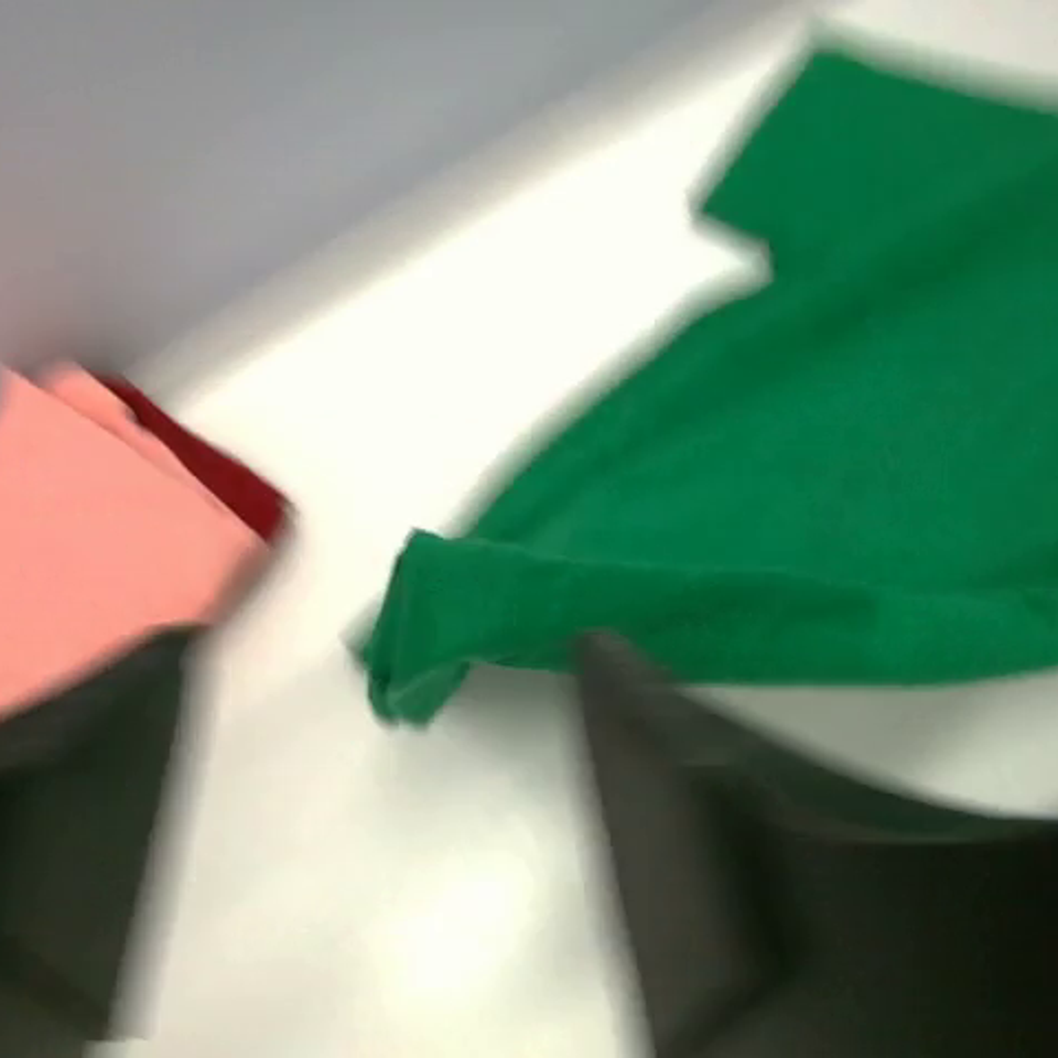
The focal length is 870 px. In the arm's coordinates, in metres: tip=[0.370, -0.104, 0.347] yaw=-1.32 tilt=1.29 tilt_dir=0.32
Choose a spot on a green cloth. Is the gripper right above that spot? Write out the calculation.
Green cloth: at (851, 483)
Going straight down, the gripper lands at: (572, 811)
Offset right in the image ≈ 0.167 m
Offset up in the image ≈ 0.167 m
Image right, in the arm's axes = (cos(yaw), sin(yaw)) = (cos(-1.32), sin(-1.32)) = (0.248, -0.969)
Image up, in the arm's axes = (-sin(yaw), cos(yaw)) = (0.969, 0.248)
Move = offset right × image right + offset up × image up = 0.167 × (0.248, -0.969) + 0.167 × (0.969, 0.248) = (0.203, -0.120) m
Goal = tip + move = (0.370, -0.104) + (0.203, -0.120) = (0.573, -0.224) m
Length of the move = √(0.203² + (-0.120)²) = 0.236 m
Lined up (within 0.02 m)? 0.236 ≥ 0.02, so no
